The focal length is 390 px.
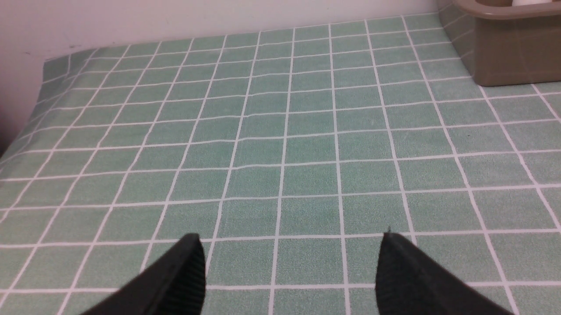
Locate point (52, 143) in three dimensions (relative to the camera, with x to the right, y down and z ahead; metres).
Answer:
(-0.228, -0.019, 0.396)

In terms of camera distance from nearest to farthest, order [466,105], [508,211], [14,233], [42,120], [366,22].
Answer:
1. [508,211]
2. [14,233]
3. [466,105]
4. [42,120]
5. [366,22]

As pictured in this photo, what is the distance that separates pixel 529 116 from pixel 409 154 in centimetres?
12.1

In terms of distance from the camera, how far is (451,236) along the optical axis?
0.872 feet

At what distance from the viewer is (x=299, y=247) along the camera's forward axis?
0.273m

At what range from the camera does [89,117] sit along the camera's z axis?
1.393ft

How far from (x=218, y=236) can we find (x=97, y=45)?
40.9 centimetres

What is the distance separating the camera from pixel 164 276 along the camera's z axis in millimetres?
89

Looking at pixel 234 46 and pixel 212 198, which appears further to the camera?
pixel 234 46

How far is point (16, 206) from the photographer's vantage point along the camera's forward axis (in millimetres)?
333

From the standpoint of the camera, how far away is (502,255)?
252mm

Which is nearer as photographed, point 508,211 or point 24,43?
point 508,211

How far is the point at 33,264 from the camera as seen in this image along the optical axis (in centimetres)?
28.6

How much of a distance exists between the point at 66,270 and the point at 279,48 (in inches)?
13.53

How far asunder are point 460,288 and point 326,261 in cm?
18.2

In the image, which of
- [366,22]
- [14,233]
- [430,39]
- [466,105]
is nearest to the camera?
[14,233]

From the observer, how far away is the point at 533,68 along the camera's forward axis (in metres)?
0.369

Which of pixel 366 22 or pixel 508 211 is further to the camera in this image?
pixel 366 22

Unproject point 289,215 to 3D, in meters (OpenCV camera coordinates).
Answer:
(0.005, 0.040, 0.295)

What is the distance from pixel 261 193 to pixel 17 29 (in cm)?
46.1

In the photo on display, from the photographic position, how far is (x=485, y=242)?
0.854 ft

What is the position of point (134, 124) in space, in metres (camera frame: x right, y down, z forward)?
(-0.152, -0.039, 0.407)

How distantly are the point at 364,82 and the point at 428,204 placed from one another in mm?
176
